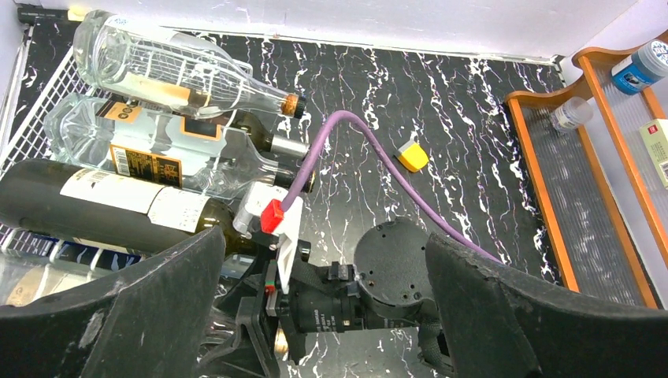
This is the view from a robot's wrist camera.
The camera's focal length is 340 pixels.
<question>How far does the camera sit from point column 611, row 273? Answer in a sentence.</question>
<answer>The camera is separated from point column 611, row 273 by 0.65 metres.</answer>
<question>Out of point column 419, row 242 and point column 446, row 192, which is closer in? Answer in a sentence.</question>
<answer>Between point column 446, row 192 and point column 419, row 242, the nearer to the camera turns out to be point column 419, row 242.</answer>
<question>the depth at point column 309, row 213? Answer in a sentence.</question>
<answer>Looking through the camera, point column 309, row 213 is about 0.55 metres away.</answer>
